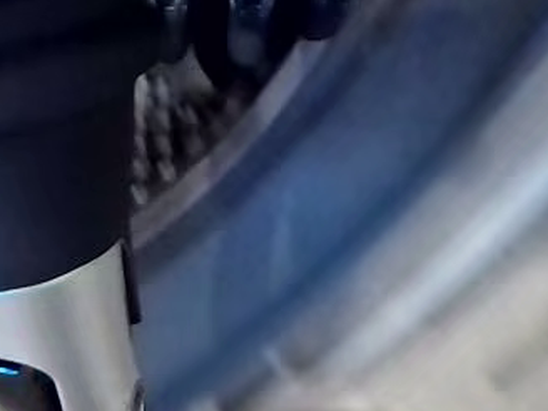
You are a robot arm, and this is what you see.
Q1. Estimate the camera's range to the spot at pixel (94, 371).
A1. Around 2.9 inches.

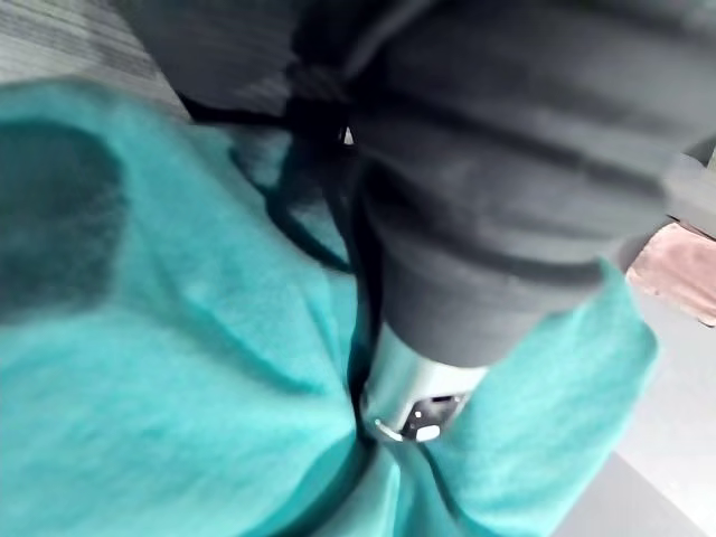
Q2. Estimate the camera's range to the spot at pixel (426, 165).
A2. Around 2.2 inches.

